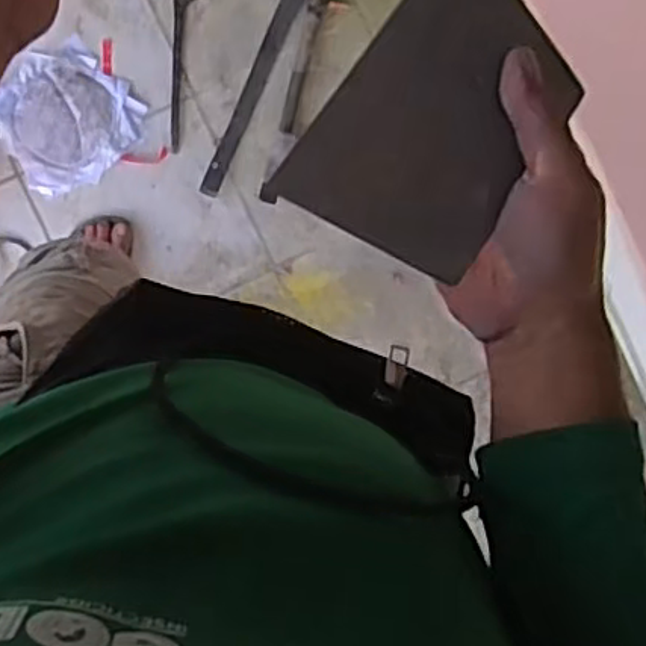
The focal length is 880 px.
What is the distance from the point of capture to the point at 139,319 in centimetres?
48.1

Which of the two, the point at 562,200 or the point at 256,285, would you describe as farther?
the point at 256,285

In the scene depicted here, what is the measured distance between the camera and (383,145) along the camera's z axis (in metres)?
0.382

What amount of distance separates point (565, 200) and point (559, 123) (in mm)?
42

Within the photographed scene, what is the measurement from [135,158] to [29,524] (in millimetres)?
1188

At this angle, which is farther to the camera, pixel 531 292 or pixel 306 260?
pixel 306 260

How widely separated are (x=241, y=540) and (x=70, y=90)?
124.0 centimetres

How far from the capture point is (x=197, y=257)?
1.443 metres

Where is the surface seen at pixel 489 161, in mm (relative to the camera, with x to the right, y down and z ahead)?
(75, -74, 400)

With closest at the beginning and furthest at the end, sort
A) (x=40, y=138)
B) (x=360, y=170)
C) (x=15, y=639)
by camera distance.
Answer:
(x=15, y=639) → (x=360, y=170) → (x=40, y=138)

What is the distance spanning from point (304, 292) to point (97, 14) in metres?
0.573

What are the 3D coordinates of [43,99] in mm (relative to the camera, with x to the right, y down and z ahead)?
(-451, -361, 1388)

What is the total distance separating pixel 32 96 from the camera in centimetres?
138.3

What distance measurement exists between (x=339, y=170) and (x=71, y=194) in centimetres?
113.4

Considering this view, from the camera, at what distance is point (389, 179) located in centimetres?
38.4

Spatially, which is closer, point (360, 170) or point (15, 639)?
point (15, 639)

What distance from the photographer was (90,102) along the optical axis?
1.409 m

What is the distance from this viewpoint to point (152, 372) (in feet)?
1.326

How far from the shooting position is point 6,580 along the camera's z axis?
0.262 meters

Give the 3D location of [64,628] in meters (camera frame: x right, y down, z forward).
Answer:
(-0.071, 0.084, 0.241)

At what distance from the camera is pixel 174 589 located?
0.904 ft

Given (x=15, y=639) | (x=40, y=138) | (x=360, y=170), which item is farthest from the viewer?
(x=40, y=138)

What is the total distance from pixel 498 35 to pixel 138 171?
1.105m
